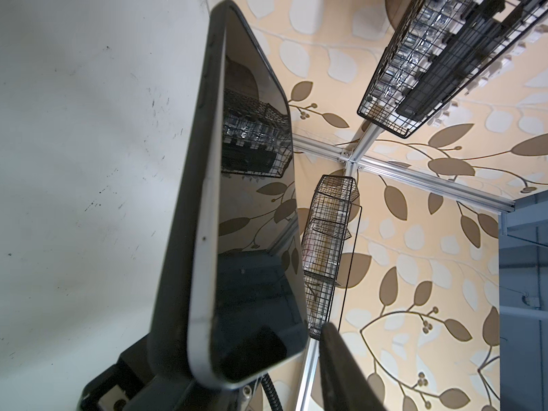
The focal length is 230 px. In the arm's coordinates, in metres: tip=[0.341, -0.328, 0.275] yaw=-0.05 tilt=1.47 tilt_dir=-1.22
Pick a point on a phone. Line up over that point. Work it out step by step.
Phone: pixel (246, 331)
Where the gripper would land: (281, 338)
Error right in the picture ~ 0.012 m, after correcting for the viewing angle (in raw pixels, the point is left of the landing spot)
Error up in the picture ~ 0.023 m
Picture right, in the arm's axes = (cos(yaw), sin(yaw)) = (cos(-0.05), sin(-0.05)) = (0.999, -0.050)
Picture up, in the arm's axes = (-sin(yaw), cos(yaw)) = (0.050, 0.999)
Move = error right * picture right + error up * picture up = 0.012 * (0.999, -0.050) + 0.023 * (0.050, 0.999) = (0.013, 0.022) m
Target = tip + move = (0.341, -0.328) + (0.013, 0.022) = (0.354, -0.306) m
Length of the move = sqrt(0.013**2 + 0.022**2) = 0.026 m
Already lined up (within 0.02 m)? 0.026 >= 0.02, so no
